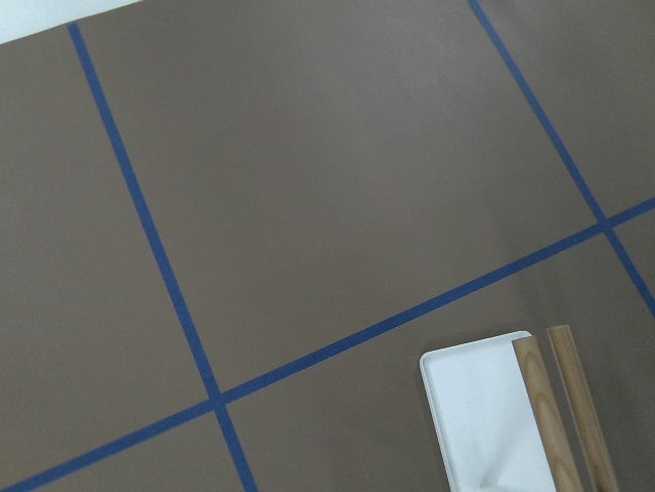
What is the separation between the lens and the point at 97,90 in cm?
45.4

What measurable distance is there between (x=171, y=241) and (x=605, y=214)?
41.5 centimetres

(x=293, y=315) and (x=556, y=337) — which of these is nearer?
(x=556, y=337)

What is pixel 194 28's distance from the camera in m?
0.48

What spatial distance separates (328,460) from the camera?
1.294 feet

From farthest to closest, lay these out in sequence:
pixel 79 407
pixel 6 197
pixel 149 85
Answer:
pixel 149 85 → pixel 6 197 → pixel 79 407

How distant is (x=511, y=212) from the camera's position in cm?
45.9

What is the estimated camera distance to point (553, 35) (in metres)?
0.51

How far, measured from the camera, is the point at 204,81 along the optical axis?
1.528 feet

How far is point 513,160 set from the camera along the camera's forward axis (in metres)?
0.47

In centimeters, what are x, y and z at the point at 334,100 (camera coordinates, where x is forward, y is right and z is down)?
(47.2, 0.6, -14.6)

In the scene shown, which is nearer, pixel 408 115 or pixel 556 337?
pixel 556 337

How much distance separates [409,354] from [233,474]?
0.18 meters

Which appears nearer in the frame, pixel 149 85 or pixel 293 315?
pixel 293 315

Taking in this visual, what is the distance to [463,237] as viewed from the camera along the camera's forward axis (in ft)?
1.47

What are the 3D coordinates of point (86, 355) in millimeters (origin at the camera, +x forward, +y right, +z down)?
(397, -202, 89)

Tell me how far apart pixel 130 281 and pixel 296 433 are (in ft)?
0.63

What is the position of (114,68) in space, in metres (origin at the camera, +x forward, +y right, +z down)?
(0.461, -0.208, -0.175)

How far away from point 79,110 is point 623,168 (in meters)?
0.54

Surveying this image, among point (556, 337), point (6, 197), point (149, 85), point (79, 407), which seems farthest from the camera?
point (149, 85)

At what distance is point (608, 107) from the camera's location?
0.50m

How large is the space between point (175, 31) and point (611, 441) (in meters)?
0.56

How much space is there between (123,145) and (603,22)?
52.3 cm
